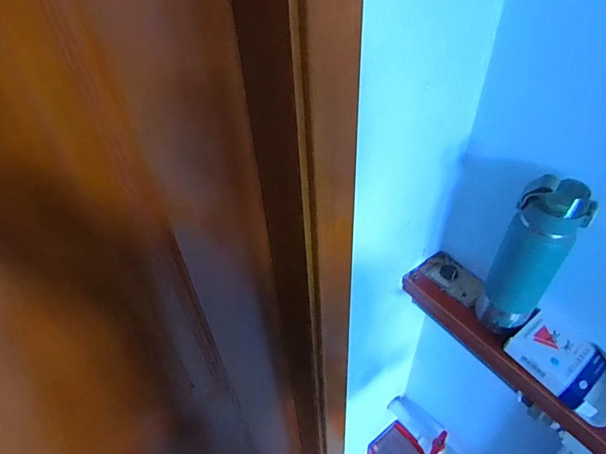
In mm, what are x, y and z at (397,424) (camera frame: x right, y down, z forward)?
(311, 646, 1226)

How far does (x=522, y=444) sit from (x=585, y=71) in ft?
2.923

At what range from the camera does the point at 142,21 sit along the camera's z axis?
0.348m

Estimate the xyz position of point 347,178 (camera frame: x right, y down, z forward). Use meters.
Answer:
(0.051, -0.055, 0.424)

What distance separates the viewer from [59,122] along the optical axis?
348mm

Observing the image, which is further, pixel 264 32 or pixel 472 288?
pixel 472 288

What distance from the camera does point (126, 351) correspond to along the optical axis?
0.519 meters

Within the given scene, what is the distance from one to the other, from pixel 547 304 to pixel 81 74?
660 mm

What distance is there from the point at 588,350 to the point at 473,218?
0.837ft

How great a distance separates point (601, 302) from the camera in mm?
493

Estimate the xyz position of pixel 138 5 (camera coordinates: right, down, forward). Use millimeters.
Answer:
(-138, -188, 338)

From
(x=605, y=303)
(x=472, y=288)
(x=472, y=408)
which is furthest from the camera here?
(x=472, y=408)

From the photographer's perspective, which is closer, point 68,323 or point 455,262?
point 68,323

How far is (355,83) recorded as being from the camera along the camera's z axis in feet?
1.167

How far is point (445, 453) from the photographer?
99.9cm

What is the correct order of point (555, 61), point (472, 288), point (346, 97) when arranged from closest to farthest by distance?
point (346, 97)
point (555, 61)
point (472, 288)

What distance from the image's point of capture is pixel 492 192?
568 mm

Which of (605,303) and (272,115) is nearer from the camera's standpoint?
(272,115)

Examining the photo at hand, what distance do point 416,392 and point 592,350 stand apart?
621mm

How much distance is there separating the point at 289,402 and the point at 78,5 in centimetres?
87.2

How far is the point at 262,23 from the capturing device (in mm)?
380

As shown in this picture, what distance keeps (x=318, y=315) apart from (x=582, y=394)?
1.226 ft

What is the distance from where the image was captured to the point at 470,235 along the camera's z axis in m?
0.640
